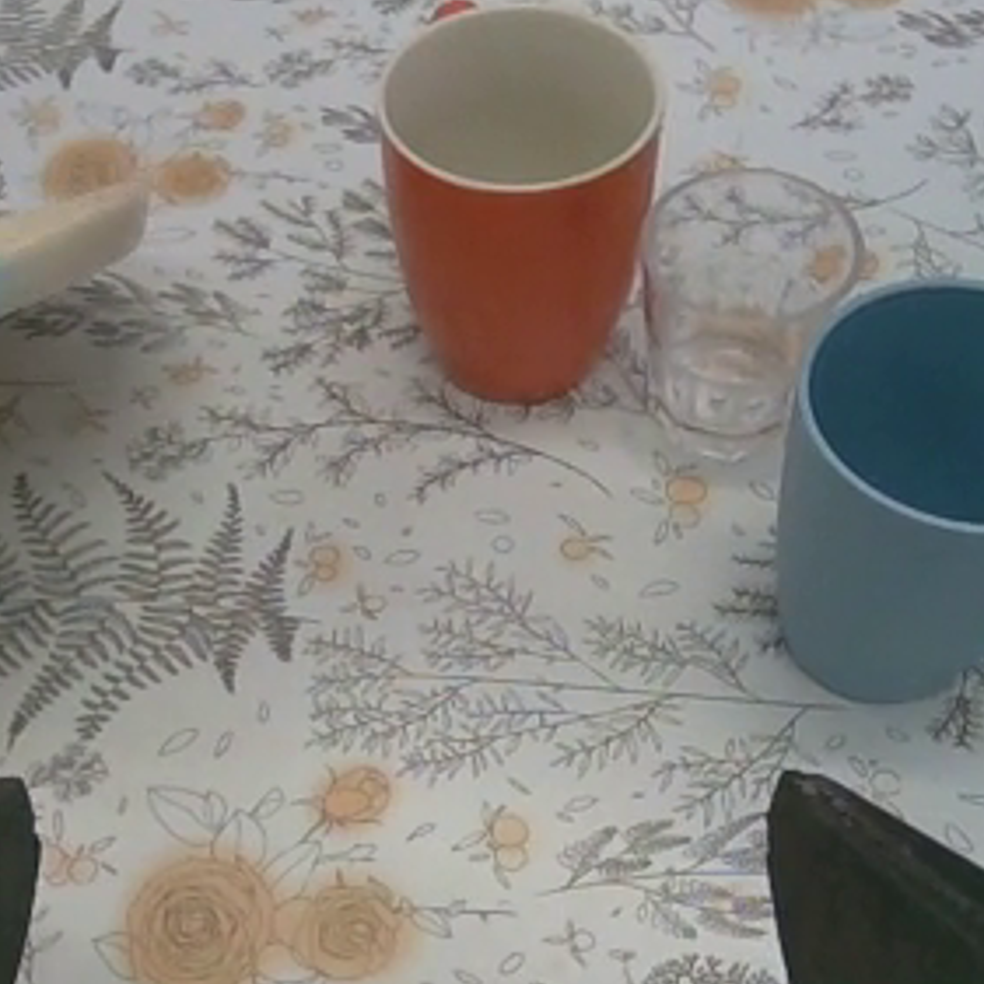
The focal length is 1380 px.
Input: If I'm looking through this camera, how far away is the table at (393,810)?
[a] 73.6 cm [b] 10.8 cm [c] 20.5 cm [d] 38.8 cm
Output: [d] 38.8 cm
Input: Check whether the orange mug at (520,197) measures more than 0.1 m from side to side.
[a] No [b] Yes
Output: [a] No
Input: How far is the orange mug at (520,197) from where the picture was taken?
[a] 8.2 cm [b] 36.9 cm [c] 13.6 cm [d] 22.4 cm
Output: [b] 36.9 cm
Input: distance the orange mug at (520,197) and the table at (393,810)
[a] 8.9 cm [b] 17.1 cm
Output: [b] 17.1 cm
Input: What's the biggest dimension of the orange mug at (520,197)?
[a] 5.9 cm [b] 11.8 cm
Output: [b] 11.8 cm
